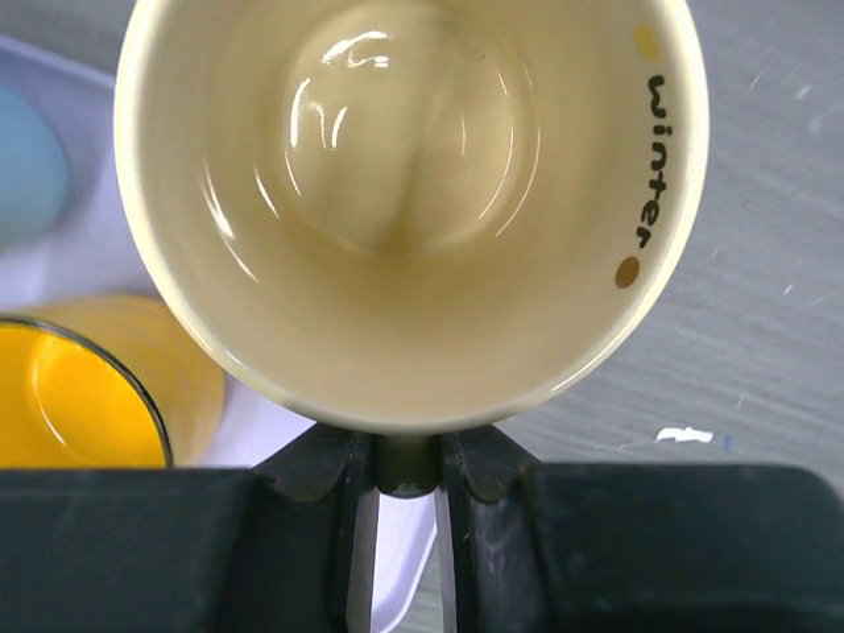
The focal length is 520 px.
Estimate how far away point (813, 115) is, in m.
0.255
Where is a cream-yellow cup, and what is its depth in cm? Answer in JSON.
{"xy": [409, 210], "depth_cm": 14.5}
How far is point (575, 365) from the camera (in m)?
0.087
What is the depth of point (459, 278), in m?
0.129
